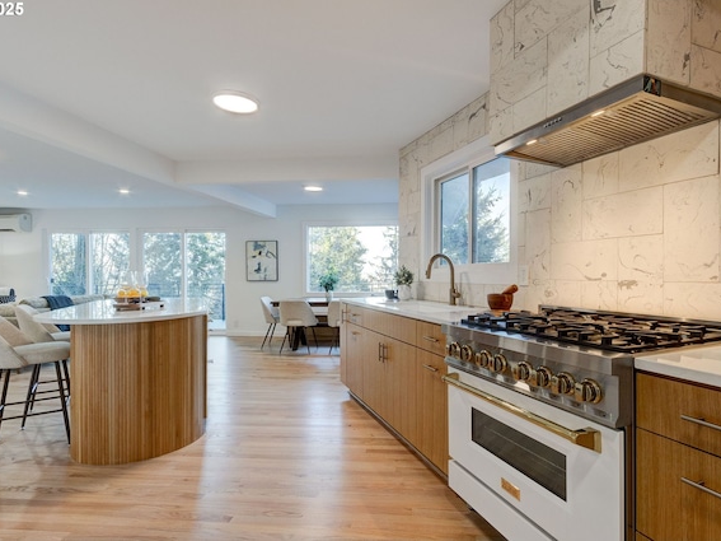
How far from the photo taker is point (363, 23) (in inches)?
74.5

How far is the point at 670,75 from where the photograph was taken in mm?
1212

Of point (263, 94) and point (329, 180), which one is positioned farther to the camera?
point (329, 180)

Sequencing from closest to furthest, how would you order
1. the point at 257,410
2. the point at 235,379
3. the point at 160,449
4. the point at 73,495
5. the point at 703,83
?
the point at 703,83
the point at 73,495
the point at 160,449
the point at 257,410
the point at 235,379

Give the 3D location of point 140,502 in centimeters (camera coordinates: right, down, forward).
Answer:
(-111, 117, 203)

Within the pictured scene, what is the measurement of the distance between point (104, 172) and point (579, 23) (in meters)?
4.97

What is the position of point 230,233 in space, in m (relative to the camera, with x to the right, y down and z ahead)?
(-2.41, -0.69, 7.43)

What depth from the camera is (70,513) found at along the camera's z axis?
1.94 meters

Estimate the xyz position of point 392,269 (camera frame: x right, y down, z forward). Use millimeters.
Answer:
(576, -25, 7063)

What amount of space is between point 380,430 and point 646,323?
1961 mm

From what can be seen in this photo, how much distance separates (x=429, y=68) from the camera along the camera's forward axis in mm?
2306

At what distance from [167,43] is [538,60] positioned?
1829 millimetres

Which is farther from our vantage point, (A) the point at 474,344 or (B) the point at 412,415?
(B) the point at 412,415

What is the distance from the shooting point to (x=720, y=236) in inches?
53.0

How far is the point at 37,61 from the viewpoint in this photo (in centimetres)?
229

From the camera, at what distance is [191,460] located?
2.49 m

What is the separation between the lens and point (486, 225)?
2731 mm

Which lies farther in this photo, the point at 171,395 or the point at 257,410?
the point at 257,410

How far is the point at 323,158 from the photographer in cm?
428

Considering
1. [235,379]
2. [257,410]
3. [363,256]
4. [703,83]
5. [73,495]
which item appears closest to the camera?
[703,83]

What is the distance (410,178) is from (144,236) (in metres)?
5.94

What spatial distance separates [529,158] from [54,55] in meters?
2.61

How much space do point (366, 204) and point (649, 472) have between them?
6333mm
